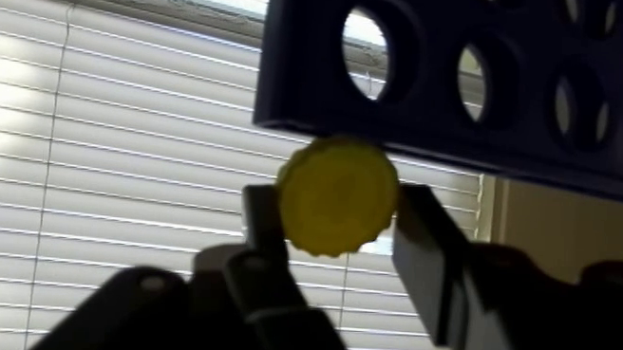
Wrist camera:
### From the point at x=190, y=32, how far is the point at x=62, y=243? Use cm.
23.0 cm

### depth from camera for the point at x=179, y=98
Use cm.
64.9 cm

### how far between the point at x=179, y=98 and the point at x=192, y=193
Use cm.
9.2 cm

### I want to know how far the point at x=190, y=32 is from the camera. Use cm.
65.0 cm

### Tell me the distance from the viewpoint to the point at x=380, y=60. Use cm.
76.4 cm

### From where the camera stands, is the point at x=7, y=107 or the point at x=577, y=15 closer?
the point at x=577, y=15

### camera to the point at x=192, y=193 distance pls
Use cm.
66.0 cm

